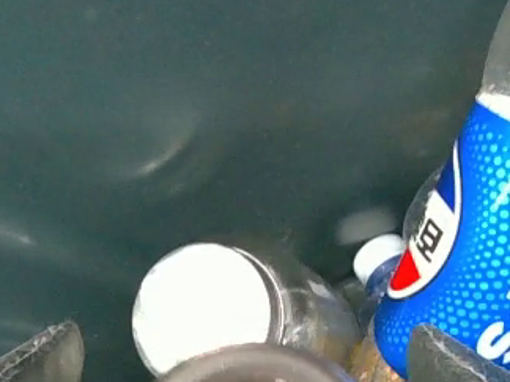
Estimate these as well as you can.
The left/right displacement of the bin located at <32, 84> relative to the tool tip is 5.6 cm to the left.
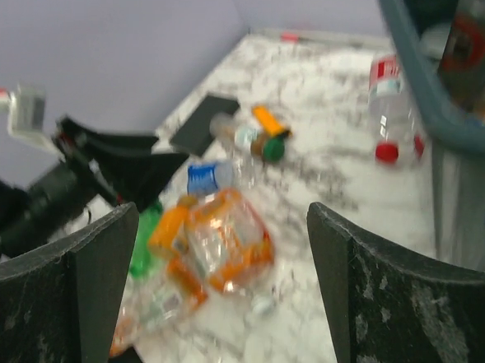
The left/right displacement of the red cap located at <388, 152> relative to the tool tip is 23.2 cm to the right.
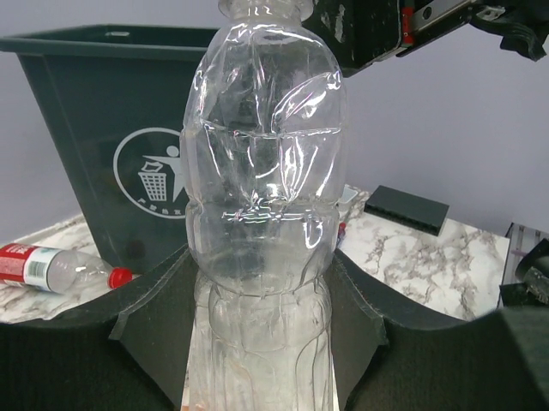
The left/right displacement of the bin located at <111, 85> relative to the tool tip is 17.1 cm to the left.
